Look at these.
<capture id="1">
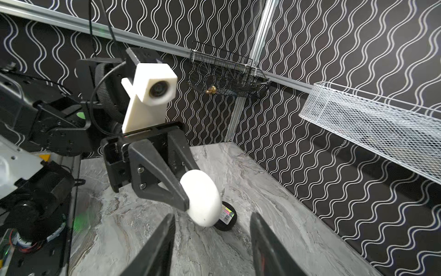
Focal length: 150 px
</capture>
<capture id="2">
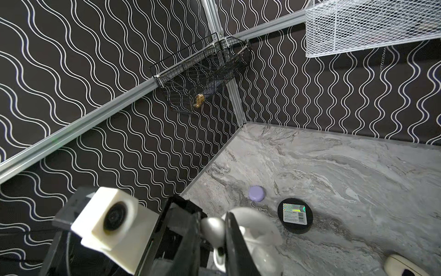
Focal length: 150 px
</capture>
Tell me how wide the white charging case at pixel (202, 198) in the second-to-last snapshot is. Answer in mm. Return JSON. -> {"result_mm": 27}
